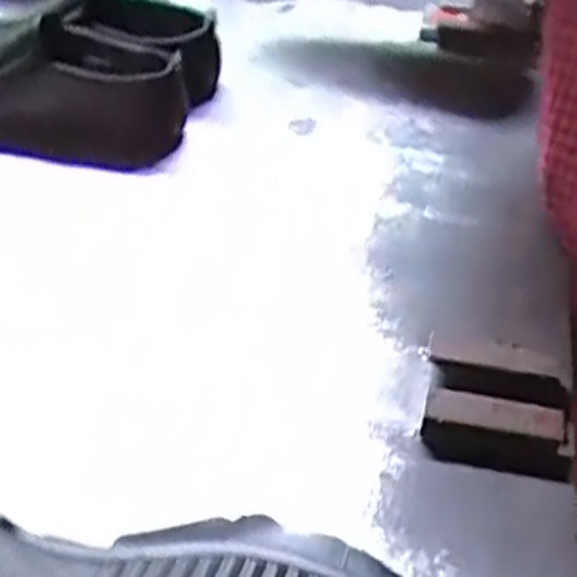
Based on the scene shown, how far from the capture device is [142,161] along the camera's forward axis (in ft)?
2.972

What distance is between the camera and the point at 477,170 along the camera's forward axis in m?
0.867

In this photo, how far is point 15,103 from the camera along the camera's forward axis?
884 mm

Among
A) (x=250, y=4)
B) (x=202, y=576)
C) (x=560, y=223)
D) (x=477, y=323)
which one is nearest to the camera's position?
(x=202, y=576)

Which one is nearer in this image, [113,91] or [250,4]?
[113,91]

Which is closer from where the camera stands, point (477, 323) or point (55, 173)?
point (477, 323)

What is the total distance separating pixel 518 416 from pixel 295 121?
1.336 feet

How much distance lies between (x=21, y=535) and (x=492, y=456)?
0.370 meters

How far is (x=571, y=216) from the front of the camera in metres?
0.821

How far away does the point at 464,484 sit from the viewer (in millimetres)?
633

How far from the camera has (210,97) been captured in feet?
3.170

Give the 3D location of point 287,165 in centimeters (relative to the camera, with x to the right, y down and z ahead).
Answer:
(0.0, -11.8, 92.5)

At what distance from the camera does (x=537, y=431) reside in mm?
647

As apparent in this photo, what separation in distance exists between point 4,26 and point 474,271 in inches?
19.10

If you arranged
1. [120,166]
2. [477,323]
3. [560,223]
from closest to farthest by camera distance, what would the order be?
[477,323]
[560,223]
[120,166]

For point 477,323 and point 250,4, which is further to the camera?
point 250,4

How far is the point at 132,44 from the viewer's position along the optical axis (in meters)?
0.894

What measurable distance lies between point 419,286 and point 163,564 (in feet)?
1.409

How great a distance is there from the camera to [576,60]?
741 mm

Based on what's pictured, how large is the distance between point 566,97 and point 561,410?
27.3cm

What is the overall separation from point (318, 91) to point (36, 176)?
11.44 inches

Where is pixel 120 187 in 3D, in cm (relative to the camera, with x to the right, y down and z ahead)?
(-15.6, -9.2, 89.7)

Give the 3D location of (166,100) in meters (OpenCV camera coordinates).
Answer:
(-0.109, -0.168, 0.877)
